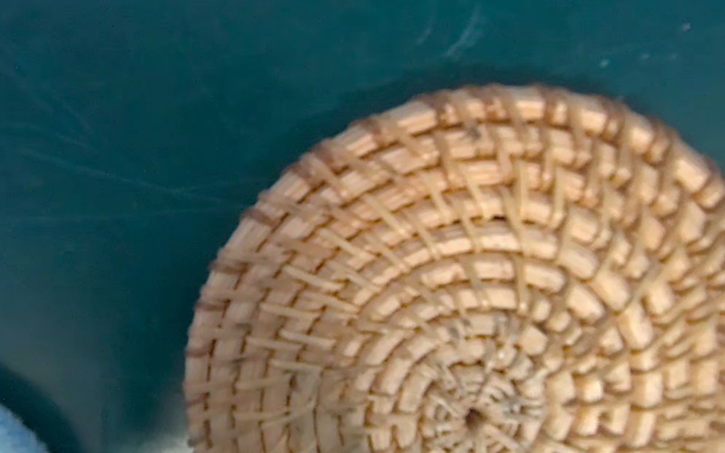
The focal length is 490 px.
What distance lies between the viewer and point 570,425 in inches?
3.95

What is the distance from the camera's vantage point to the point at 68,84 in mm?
72

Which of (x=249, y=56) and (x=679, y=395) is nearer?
(x=249, y=56)

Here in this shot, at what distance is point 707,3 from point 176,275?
0.310 ft

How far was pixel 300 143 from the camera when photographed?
8.4 cm

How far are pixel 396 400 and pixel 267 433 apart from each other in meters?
0.02

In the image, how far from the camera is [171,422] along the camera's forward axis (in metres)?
0.09

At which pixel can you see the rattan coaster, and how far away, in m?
(485, 349), 0.095 m

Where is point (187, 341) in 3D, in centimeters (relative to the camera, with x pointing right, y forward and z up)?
(-3.3, 8.7, -2.1)

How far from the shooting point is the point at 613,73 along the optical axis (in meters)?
0.09

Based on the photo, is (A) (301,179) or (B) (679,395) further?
(B) (679,395)

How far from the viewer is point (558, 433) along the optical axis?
0.10m

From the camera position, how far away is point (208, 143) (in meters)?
0.08

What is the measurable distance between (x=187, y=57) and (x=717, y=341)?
0.10 m

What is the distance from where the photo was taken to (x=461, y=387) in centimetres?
9.5

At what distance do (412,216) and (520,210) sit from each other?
1.7 cm

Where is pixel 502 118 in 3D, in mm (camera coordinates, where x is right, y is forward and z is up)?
(20, 85, 16)
